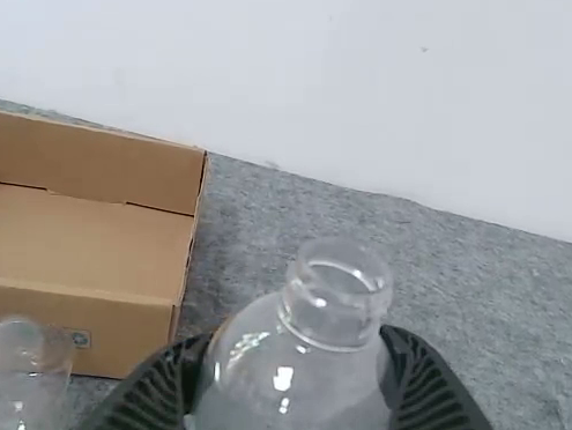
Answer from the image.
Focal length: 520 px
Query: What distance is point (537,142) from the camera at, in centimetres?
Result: The depth is 50.6 centimetres.
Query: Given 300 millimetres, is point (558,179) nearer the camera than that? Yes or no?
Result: no
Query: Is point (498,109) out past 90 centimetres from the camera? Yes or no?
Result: no
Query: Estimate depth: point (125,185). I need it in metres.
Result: About 0.414 metres from the camera.
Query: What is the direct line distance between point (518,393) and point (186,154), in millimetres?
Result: About 293 millimetres, straight-line.
